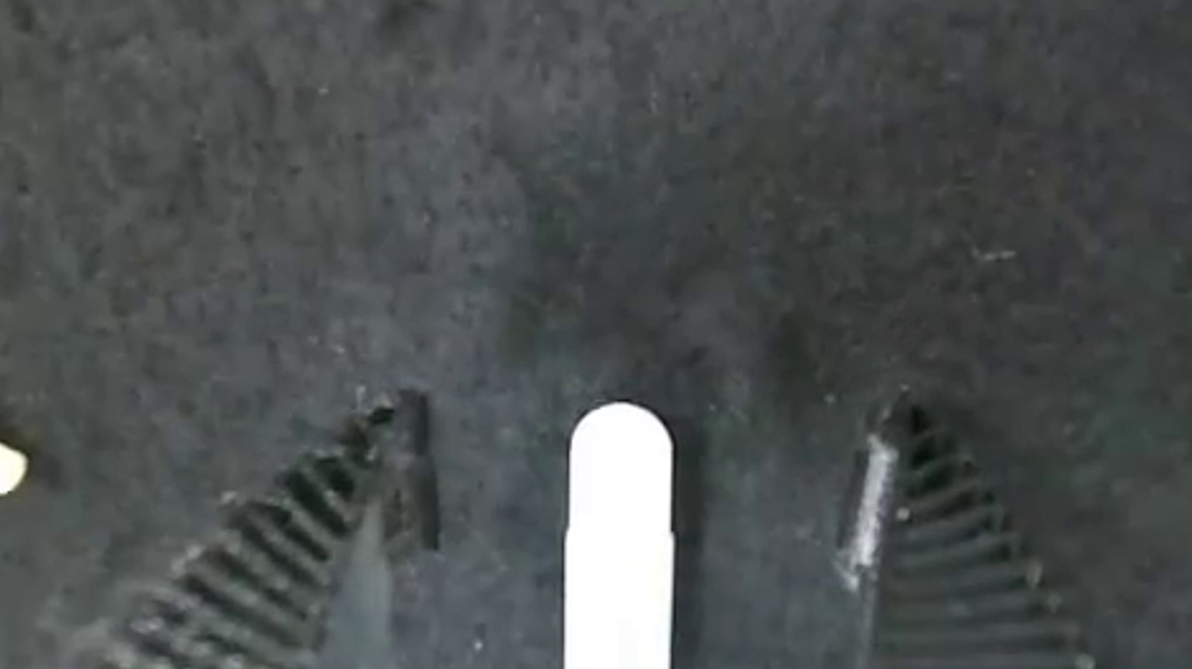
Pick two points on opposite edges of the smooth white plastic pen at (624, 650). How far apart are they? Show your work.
Real size ~ 1.4 cm
Opposite edges: (565, 649), (669, 651)
Size in pixels = sqrt((669 - 565)**2 + (651 - 649)**2) = 104 px
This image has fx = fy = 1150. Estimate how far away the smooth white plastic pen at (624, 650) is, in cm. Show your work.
Distance = focal length * real size / size in pixels = 1150 * 1.4 / 104 = 15.5 cm
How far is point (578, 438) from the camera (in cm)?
15.1
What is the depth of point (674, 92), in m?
0.138
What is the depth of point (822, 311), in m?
0.142
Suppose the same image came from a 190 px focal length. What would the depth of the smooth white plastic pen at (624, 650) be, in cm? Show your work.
Distance = focal length * real size / size in pixels = 190 * 1.4 / 104 = 2.6 cm
